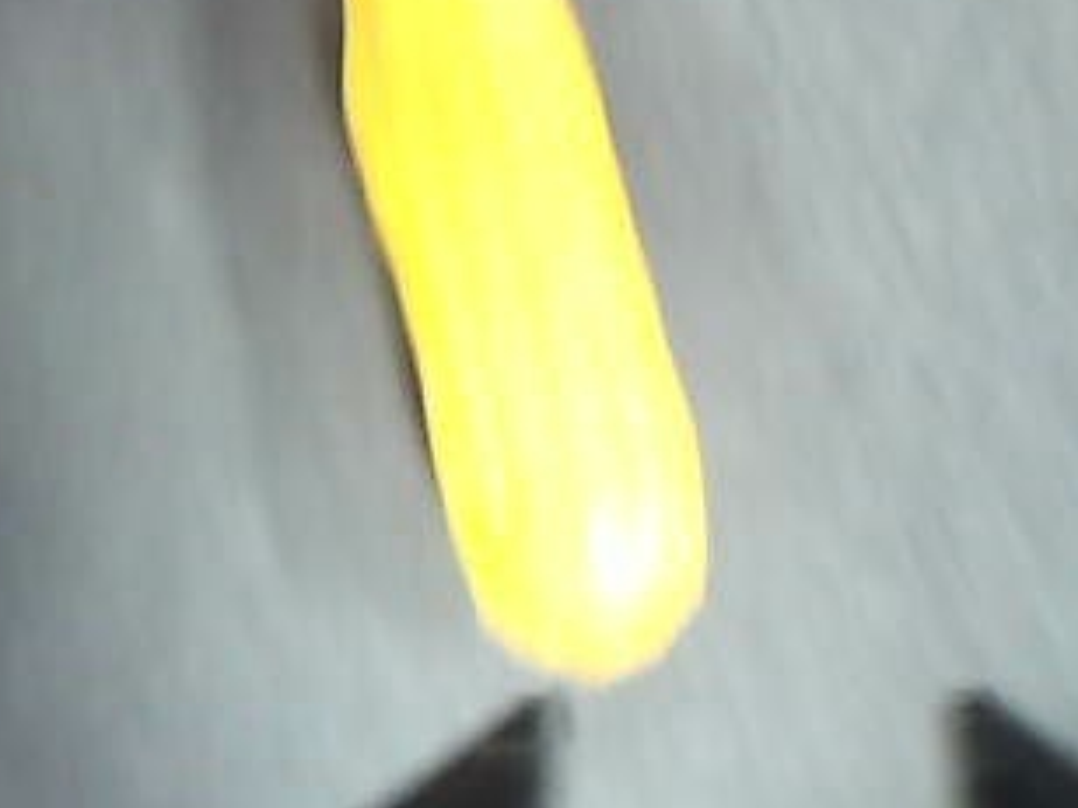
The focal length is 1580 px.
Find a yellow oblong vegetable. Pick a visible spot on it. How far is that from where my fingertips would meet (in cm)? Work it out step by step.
Where the fingertips would meet: pixel (753, 746), depth ≈ 13.3 cm
Yellow oblong vegetable: pixel (561, 424), depth ≈ 25.8 cm
Ahead = object depth - fingertip depth = 25.8 - 13.3 = 12.5 cm
Right of the fingertips ≈ -3.1 cm
Down from the fingertips ≈ -2.7 cm
Straight-line distance = √(ahead² + right² + down²) = √(12.5² + (-3.1)² + (-2.7)²) = 13.2 cm
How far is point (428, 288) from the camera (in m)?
0.263
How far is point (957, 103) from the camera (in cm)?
31.8
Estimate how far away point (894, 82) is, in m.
0.315
